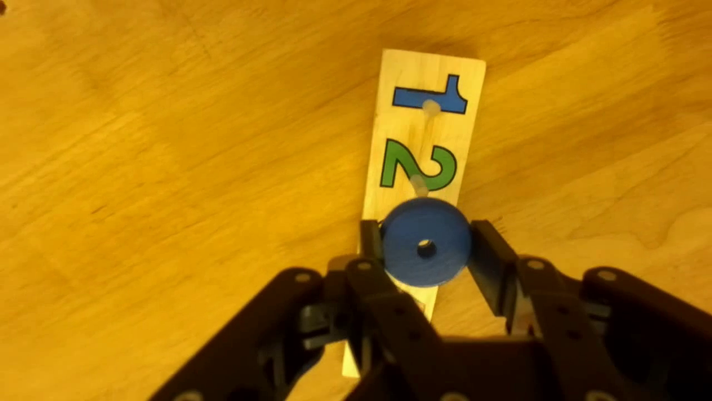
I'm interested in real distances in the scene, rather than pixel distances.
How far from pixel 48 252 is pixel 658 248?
0.39m

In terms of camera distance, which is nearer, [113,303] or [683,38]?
[683,38]

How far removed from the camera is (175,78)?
0.717 feet

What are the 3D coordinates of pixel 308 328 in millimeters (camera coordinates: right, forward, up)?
(-13, 115, -36)

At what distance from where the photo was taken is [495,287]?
14.0 centimetres

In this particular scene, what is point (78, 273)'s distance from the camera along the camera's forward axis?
0.26 meters

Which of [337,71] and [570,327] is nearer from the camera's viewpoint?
[570,327]

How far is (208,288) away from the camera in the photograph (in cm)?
26.9

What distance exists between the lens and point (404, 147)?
22.8cm

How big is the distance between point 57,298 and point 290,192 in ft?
0.57

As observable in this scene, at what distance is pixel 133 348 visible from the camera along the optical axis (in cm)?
28.6

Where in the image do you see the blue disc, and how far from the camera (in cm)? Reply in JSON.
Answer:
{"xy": [404, 262], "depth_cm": 16.4}

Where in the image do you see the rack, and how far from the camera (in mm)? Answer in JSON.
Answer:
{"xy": [419, 130], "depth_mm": 225}

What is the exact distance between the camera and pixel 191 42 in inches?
8.33

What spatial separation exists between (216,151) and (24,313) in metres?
0.18

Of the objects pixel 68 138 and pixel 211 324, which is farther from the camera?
pixel 211 324

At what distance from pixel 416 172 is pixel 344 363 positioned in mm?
148

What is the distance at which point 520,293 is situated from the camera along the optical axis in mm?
114

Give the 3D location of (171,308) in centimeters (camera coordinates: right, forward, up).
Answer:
(-12.5, 27.4, -7.1)
